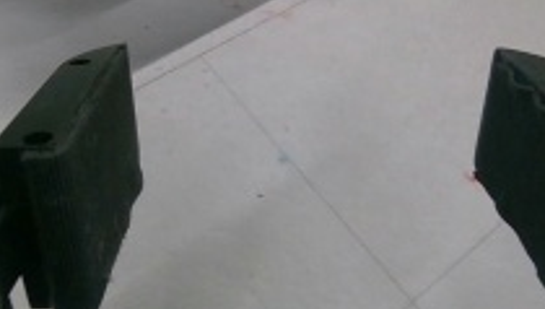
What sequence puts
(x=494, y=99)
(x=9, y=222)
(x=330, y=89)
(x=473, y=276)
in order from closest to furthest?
(x=9, y=222)
(x=494, y=99)
(x=473, y=276)
(x=330, y=89)

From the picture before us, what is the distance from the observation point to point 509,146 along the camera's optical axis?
95 mm

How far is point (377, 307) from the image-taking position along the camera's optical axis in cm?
13.6

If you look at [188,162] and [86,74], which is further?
[188,162]

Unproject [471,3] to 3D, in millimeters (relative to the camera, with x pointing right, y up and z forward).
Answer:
(68, 51, 190)

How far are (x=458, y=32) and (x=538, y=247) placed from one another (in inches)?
4.31

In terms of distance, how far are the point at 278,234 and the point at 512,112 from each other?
6.8cm

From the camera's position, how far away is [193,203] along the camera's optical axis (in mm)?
145

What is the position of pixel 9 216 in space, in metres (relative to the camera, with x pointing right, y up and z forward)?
(-0.036, -0.008, 0.076)

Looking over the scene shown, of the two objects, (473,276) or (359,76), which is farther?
(359,76)

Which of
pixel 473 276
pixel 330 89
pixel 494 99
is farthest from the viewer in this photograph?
pixel 330 89

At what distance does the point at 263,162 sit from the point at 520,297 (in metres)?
0.073

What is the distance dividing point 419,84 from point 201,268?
3.39 inches

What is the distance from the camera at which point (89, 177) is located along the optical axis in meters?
0.081

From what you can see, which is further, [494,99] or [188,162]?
[188,162]

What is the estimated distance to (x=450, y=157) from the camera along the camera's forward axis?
159mm

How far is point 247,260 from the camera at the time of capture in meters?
0.139

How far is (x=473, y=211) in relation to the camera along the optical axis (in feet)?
0.496

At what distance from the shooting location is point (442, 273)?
14.2 centimetres

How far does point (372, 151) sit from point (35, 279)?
10.1 centimetres

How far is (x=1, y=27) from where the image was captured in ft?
0.551

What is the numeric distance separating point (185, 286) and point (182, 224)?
0.016 m

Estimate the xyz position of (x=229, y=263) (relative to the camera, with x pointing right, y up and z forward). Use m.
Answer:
(-0.010, -0.027, 0.138)
